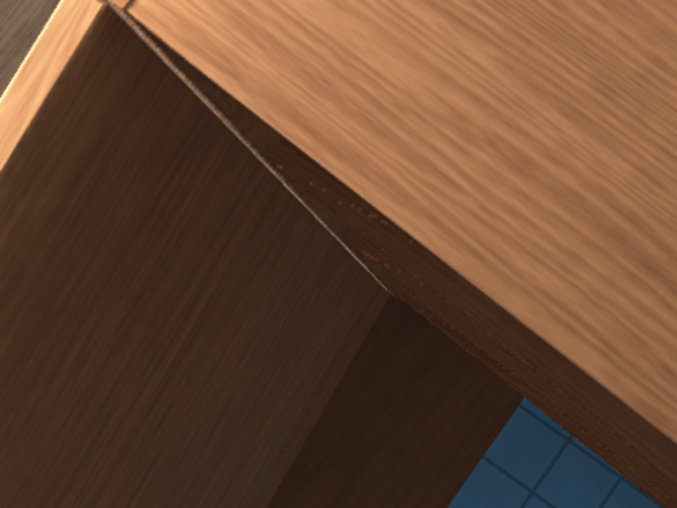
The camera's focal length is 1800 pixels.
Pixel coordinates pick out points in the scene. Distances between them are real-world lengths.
(1) Checking: how far is point (293, 445) from point (563, 75)? Tell me briefly.
Solution: ~68.4 centimeters
(2) Checking: how far is point (506, 253) from point (329, 360)? Tell me briefly.
Solution: ~62.9 centimeters
(3) Checking: how far is point (41, 109) from point (274, 445)? Tell me briefly.
Solution: ~59.7 centimeters
(4) How far into the scene is point (563, 75), counting from the camera? Tell me briefly.
Solution: Roughly 53.5 centimeters from the viewpoint.
(5) I'm trying to tell which is farther from the camera, point (41, 109) or point (293, 445). Tell me briefly.
Solution: Probably point (293, 445).
